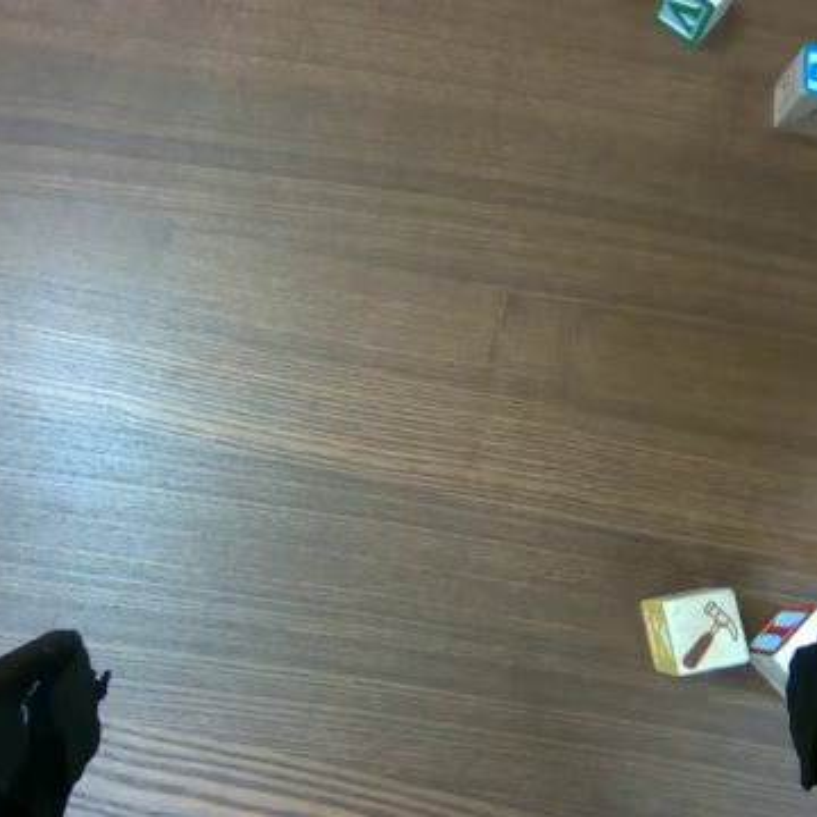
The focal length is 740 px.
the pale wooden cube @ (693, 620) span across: 37 millimetres
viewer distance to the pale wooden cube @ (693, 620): 294 millimetres
